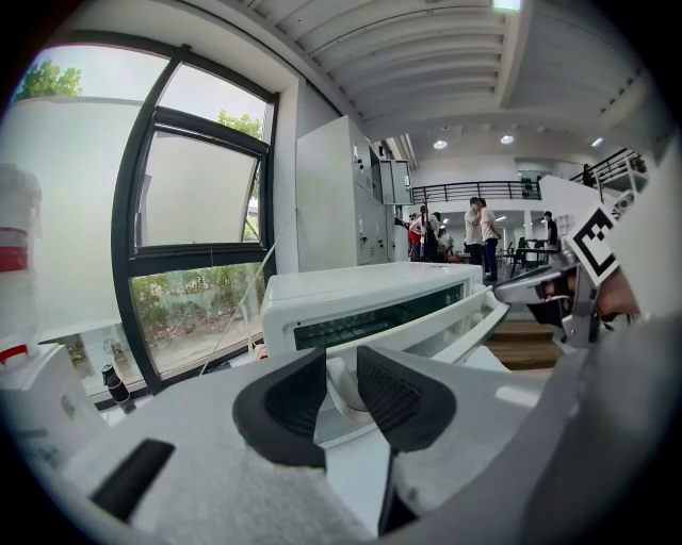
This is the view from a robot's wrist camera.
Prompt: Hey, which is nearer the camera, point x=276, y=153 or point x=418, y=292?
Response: Point x=418, y=292.

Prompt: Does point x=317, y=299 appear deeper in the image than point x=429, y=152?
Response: Nope.

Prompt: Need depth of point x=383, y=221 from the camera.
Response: Approx. 121.5 cm.

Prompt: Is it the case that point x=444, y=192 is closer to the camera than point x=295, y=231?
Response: Nope.

